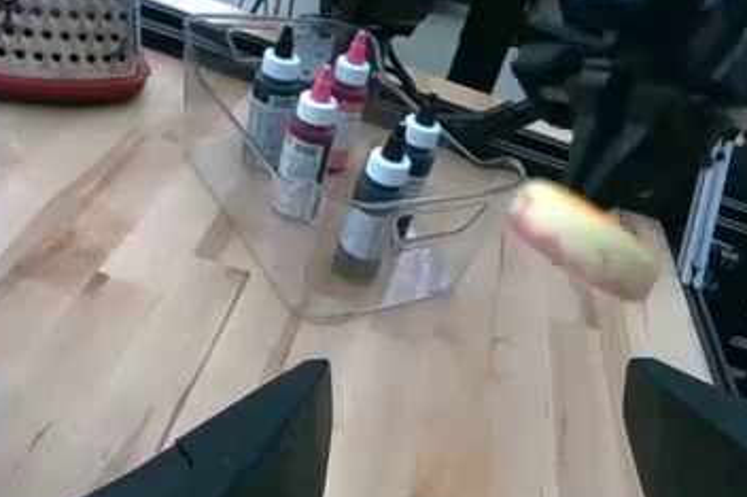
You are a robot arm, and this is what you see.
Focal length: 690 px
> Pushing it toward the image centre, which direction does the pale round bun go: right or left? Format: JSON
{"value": "left"}
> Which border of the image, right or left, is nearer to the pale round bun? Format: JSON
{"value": "right"}
